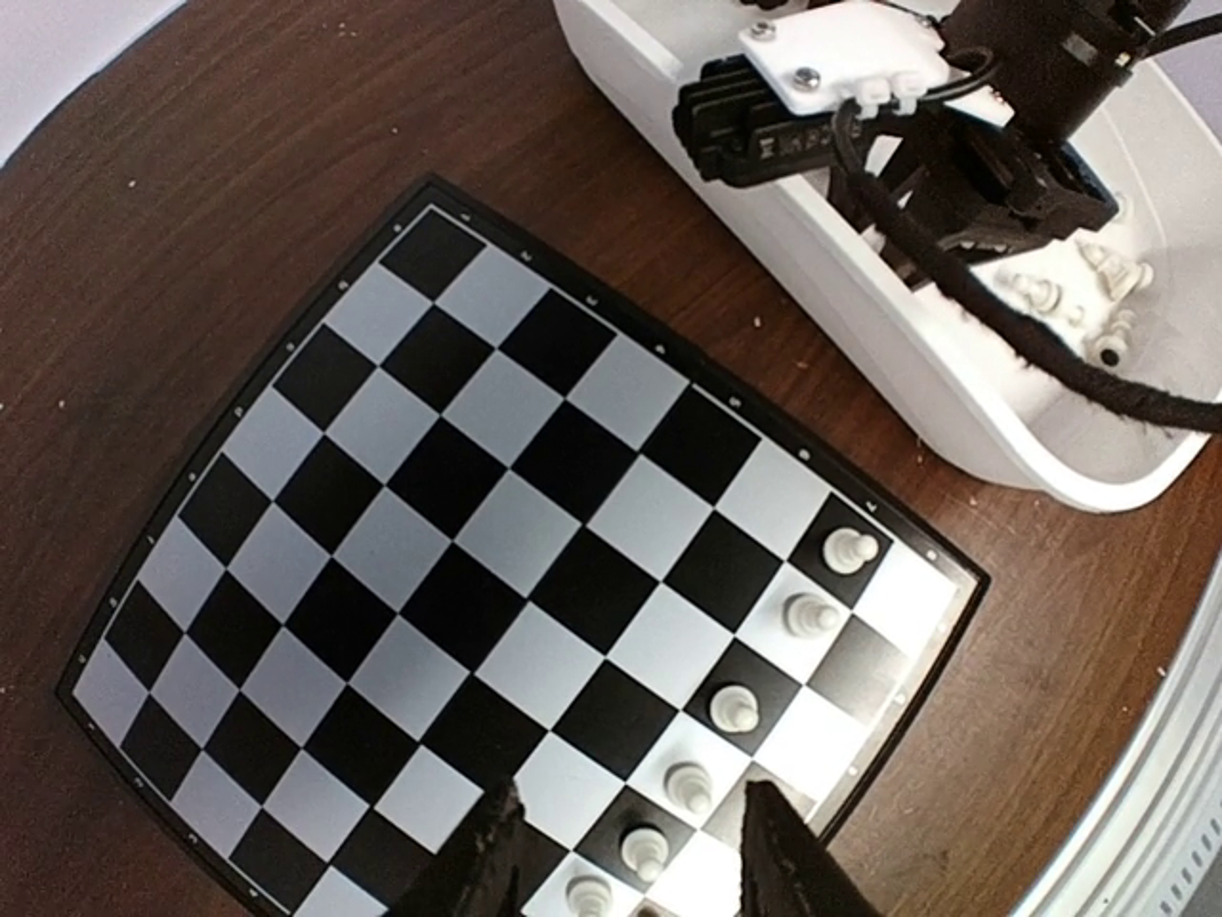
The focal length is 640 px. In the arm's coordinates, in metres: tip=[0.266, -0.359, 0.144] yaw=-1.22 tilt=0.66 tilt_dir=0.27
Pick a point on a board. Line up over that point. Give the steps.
Board: pixel (478, 516)
Where the gripper would land: (612, 715)
Gap right in the image ≈ -0.047 m
Gap up in the image ≈ 0.066 m
Image right, in the arm's axes = (cos(yaw), sin(yaw)) = (cos(-1.22), sin(-1.22)) = (0.344, -0.939)
Image up, in the arm's axes = (-sin(yaw), cos(yaw)) = (0.939, 0.344)
Move = gap right × image right + gap up × image up = -0.047 × (0.344, -0.939) + 0.066 × (0.939, 0.344) = (0.046, 0.067) m
New position = tip + move = (0.266, -0.359) + (0.046, 0.067) = (0.312, -0.292) m
Distance to move = √(0.046² + 0.067²) = 0.081 m
Lined up to begin with (within 0.02 m)? 0.081 ≥ 0.02, so no
